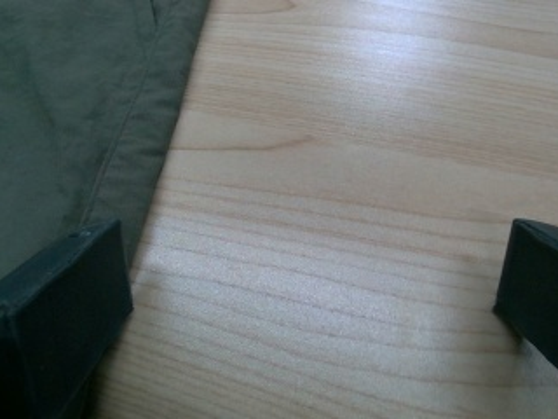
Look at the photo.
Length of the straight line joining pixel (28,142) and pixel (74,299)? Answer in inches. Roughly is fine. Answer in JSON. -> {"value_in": 3}
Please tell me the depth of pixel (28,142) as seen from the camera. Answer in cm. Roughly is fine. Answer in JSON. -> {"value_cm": 12}
